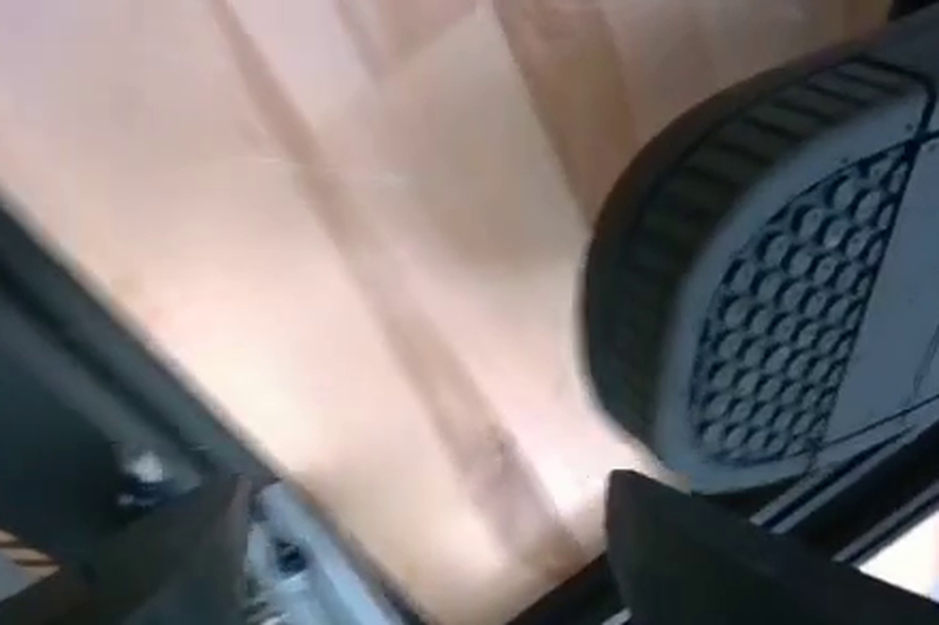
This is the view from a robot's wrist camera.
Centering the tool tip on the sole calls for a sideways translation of 6.0 centimetres to the right.
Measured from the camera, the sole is 10.8 centimetres away.
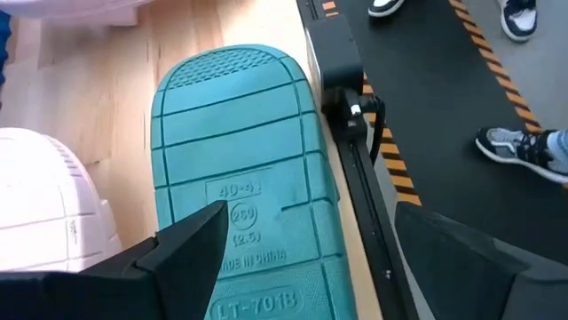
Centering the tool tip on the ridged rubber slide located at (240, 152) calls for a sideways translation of 3.4 centimetres to the left.
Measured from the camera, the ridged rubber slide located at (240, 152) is 15.0 centimetres away.
